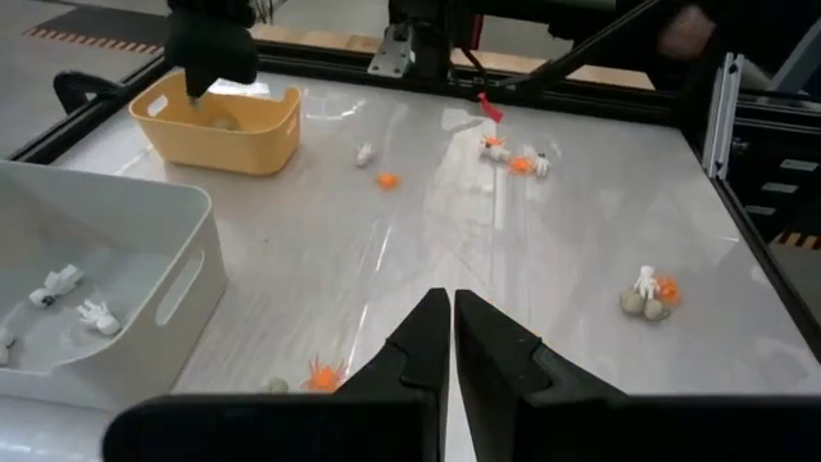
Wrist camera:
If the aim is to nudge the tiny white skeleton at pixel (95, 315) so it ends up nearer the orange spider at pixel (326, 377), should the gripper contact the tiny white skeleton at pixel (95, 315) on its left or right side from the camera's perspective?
left
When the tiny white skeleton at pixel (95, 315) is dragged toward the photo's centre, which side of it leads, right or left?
right
